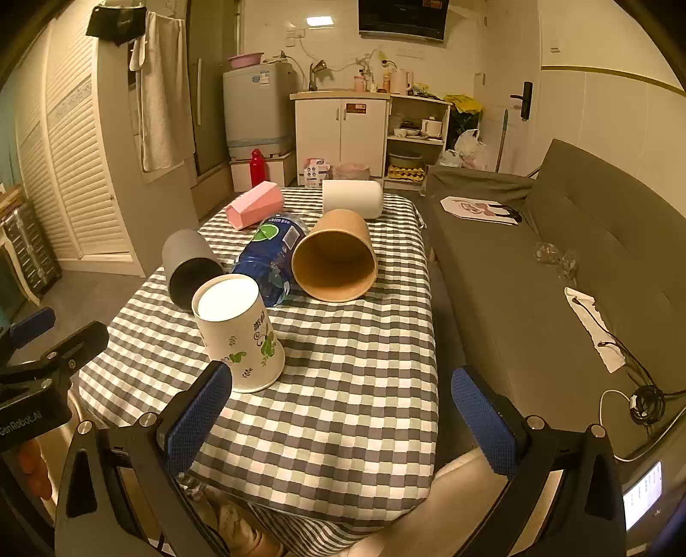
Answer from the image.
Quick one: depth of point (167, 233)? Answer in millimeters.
1283 mm

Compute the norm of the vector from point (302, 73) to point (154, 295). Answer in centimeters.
238.3 cm

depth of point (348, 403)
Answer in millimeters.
200 mm

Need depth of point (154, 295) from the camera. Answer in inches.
11.5 in

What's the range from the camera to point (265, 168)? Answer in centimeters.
185.9 cm

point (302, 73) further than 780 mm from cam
yes

